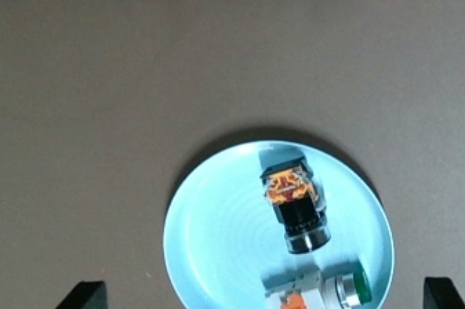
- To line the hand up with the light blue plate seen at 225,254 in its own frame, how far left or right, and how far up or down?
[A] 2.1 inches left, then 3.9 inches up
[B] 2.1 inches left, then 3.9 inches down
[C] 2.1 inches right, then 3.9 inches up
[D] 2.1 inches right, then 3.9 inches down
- B
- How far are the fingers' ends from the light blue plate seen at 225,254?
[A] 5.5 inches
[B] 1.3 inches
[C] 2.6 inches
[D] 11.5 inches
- D
